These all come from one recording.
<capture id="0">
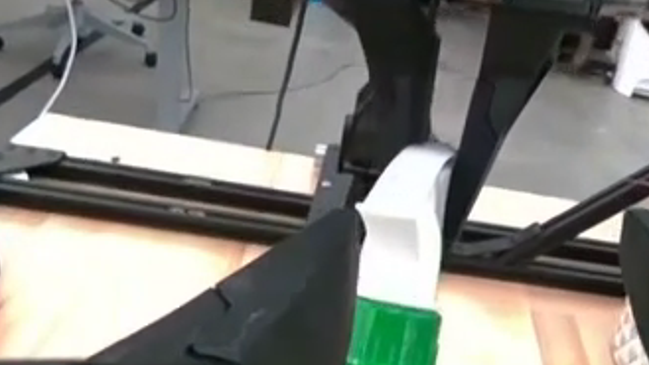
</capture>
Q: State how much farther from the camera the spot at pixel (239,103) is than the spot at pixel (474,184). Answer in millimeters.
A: 2678 millimeters
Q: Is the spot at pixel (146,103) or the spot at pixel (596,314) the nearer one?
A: The spot at pixel (596,314)
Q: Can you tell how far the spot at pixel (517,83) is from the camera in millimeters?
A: 183 millimeters
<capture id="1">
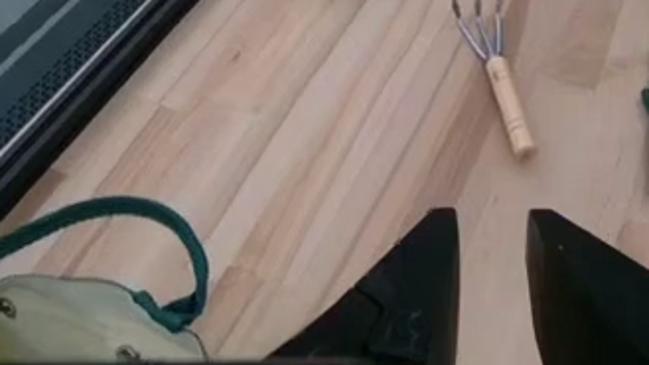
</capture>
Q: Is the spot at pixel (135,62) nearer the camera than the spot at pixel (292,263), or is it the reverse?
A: The spot at pixel (292,263)
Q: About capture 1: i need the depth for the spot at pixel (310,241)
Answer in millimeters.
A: 435 millimeters
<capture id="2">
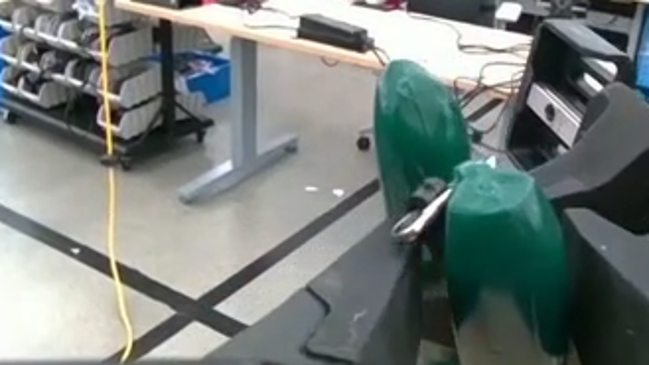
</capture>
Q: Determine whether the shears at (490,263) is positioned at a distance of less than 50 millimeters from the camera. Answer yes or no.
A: No
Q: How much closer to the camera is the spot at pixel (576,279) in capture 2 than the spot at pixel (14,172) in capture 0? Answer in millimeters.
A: 589 millimeters
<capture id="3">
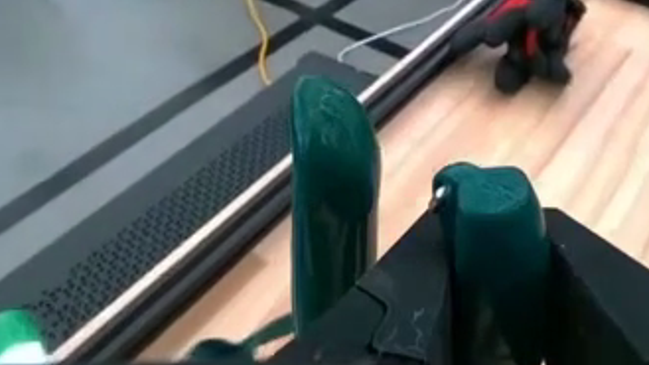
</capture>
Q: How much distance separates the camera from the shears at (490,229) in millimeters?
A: 81 millimeters
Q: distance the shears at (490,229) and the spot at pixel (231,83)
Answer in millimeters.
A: 1921 millimeters
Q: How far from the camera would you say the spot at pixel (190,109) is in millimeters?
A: 1874 millimeters
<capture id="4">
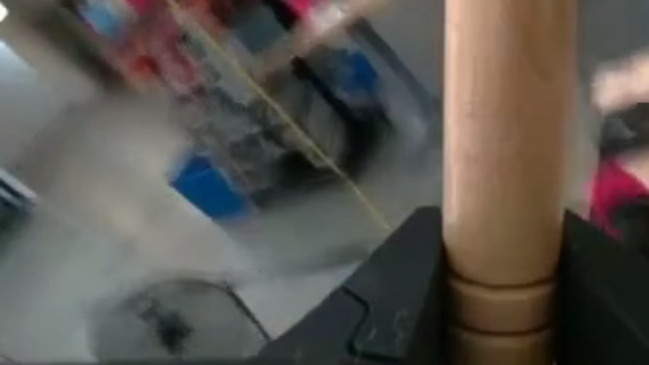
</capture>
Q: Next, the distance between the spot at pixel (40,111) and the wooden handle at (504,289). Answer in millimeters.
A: 6213 millimeters
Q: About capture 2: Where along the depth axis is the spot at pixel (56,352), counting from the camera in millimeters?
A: 2011 millimeters
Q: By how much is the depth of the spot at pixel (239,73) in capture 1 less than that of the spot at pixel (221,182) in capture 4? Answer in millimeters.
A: 3309 millimeters
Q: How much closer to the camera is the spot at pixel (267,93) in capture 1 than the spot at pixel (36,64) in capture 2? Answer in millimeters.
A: 2642 millimeters
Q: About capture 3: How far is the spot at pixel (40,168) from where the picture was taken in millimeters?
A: 1735 millimeters
